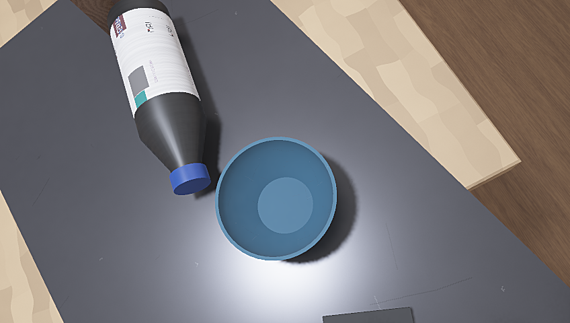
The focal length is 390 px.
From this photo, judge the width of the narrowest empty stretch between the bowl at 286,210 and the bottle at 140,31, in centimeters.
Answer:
1.7
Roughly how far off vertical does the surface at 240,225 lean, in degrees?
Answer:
30
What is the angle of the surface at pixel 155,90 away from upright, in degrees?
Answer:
79
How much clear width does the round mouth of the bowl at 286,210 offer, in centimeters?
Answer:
8.4
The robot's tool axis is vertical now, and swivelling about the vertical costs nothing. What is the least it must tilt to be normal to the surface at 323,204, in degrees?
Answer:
57
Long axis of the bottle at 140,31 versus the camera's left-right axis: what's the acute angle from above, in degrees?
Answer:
68
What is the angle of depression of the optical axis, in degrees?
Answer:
69
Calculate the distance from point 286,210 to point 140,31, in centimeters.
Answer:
19.3
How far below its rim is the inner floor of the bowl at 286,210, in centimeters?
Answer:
3.6
